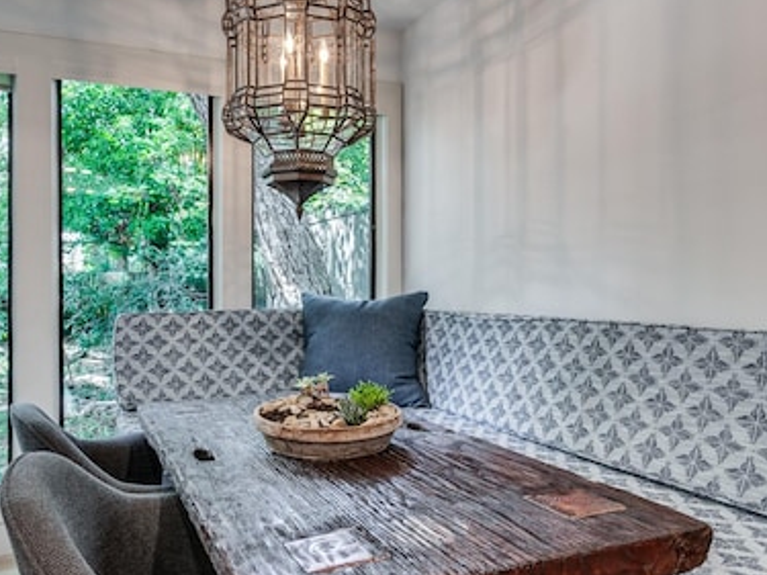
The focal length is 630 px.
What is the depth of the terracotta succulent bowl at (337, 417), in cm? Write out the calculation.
Endpoints: (254, 417), (402, 417)
Physical size ~ 37.1 cm
Apparent size = 402 - 254 = 148 px
Depth = focal length * physical size / apparent size = 630 * 37.1 / 148 = 157.9 cm
